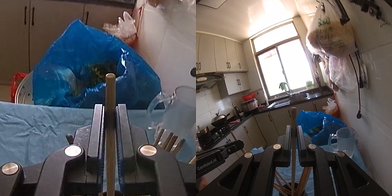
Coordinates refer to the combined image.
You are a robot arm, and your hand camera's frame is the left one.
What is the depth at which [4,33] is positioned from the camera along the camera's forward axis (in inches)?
50.72

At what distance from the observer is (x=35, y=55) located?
1426 mm

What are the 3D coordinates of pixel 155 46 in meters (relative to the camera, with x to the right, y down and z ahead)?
(0.291, -0.256, 0.977)

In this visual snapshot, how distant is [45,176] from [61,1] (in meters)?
1.316

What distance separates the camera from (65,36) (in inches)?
26.63

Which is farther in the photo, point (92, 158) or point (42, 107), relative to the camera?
point (42, 107)

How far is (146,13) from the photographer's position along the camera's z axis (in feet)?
3.514

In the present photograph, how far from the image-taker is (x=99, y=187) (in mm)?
76

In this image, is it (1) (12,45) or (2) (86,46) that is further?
(1) (12,45)

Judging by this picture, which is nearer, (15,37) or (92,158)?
(92,158)

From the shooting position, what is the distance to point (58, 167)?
75mm

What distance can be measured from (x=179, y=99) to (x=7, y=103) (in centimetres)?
43.0

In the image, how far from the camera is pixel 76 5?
4.021ft

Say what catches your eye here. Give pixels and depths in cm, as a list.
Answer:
- chopstick (110, 135): 11.9 cm

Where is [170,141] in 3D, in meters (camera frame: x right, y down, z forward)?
(0.094, 0.059, 0.253)

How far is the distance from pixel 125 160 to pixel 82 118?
1.470 ft

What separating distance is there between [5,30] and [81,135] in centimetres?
141.8

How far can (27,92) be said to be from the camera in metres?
0.842
